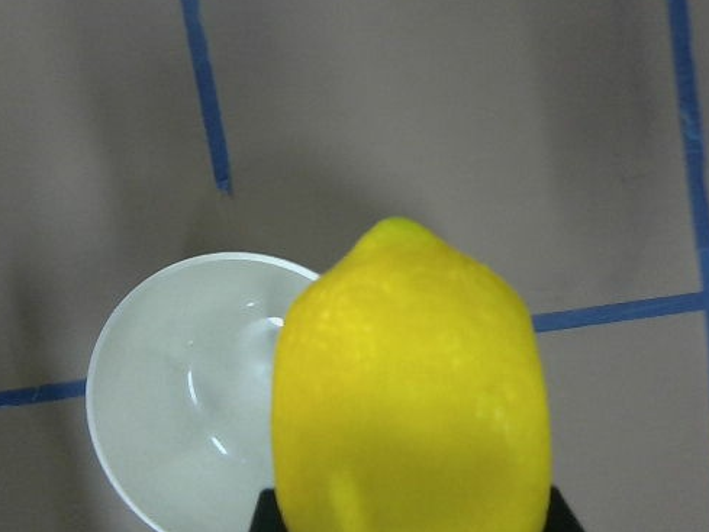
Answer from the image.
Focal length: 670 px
1. What's the camera's distance to the spot at (524,160)? [centimeters]
35.1
2. How far from the camera would you say the spot at (271,174) is? [centimeters]
36.6
3. how far away is the spot at (60,318) from the camera in this shot
[centimeters]
39.2
4. How far apart, point to point, are the spot at (212,87) and the spot at (60,318)? [centimeters]
16.0
5. Distance of the spot at (386,103) from the lens? [centimeters]
35.5
6. depth from camera for the spot at (276,118)
[centimeters]
36.2
